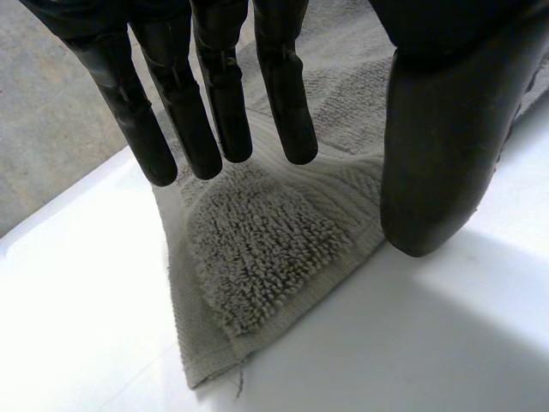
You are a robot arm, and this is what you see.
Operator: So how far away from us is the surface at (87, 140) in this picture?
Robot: Around 21.6 in.
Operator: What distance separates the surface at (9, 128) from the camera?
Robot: Roughly 19.5 in.
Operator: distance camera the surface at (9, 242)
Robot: Roughly 18.2 in from the viewpoint.
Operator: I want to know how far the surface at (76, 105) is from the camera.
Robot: 20.9 in or so.
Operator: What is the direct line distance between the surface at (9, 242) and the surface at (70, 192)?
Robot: They're about 4.1 in apart.
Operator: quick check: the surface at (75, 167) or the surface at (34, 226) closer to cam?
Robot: The surface at (34, 226) is nearer.
